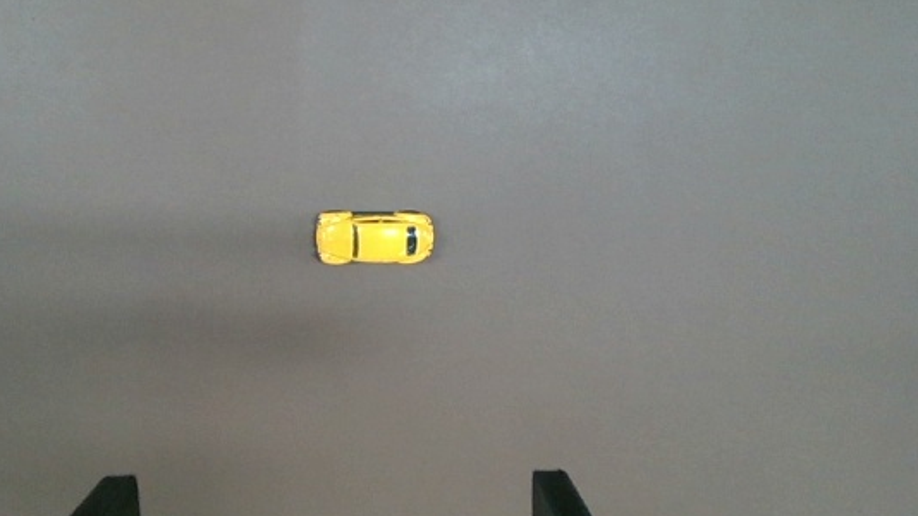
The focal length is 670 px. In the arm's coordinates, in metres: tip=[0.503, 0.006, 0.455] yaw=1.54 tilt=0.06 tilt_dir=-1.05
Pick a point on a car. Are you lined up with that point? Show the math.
Car: pixel (373, 238)
Going straight down, the gripper lands at: (389, 238)
Error right in the image: about -0.013 m
Error up in the image: about 0.000 m
Image right, in the arm's axes = (cos(yaw), sin(yaw)) = (cos(1.54), sin(1.54)) = (0.031, 1.000)
Image up, in the arm's axes = (-sin(yaw), cos(yaw)) = (-1.000, 0.031)
Move = error right * image right + error up * image up = -0.013 * (0.031, 1.000) + 0.000 * (-1.000, 0.031) = (0.000, -0.013) m
Target = tip + move = (0.503, 0.006) + (0.000, -0.013) = (0.503, -0.007) m
Length of the move = sqrt(0.000^2 + (-0.013)^2) = 0.013 m
Lined up (within 0.02 m)? 0.013 < 0.02, so yes
